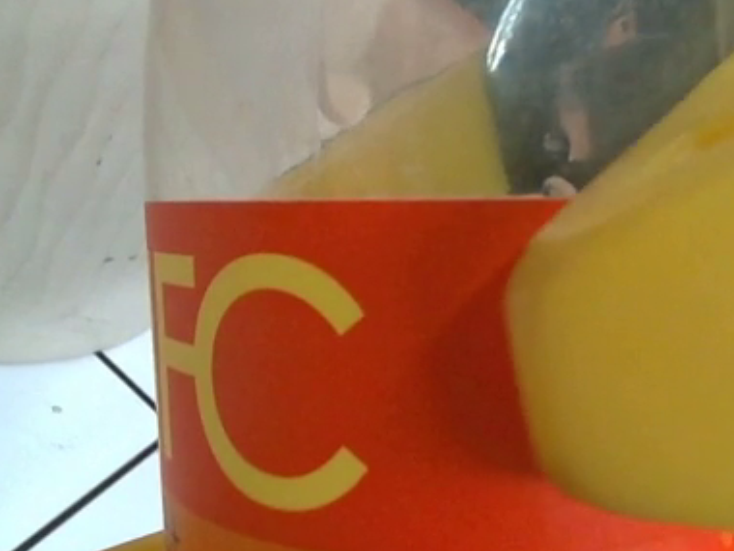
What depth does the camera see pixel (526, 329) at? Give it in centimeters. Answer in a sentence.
It's 4.7 cm away.

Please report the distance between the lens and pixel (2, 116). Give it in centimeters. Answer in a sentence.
I'd say 25.7 cm.

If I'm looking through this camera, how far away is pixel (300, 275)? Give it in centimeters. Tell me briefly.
Roughly 5.4 cm.

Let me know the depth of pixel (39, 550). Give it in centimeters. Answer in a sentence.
It's 31.4 cm away.

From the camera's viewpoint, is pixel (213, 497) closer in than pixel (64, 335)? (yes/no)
yes

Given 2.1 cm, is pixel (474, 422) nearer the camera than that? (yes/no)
no

